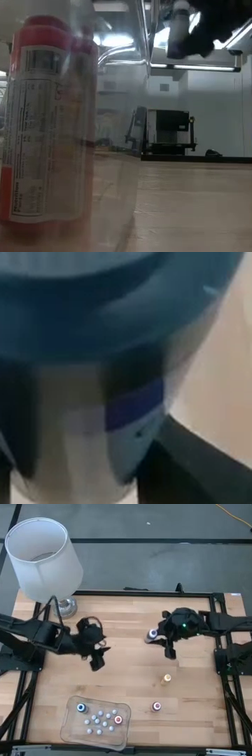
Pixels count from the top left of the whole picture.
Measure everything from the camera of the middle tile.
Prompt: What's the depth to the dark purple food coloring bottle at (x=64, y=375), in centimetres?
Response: 5.2 cm

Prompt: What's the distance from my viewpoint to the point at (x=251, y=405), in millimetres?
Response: 361 mm

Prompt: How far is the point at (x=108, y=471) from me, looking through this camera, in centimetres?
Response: 8.3 cm

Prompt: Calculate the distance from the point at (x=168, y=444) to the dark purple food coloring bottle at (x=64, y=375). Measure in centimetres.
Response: 4.6 cm

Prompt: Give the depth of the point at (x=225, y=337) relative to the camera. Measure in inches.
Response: 15.1 in

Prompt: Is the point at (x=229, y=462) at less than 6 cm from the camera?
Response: No

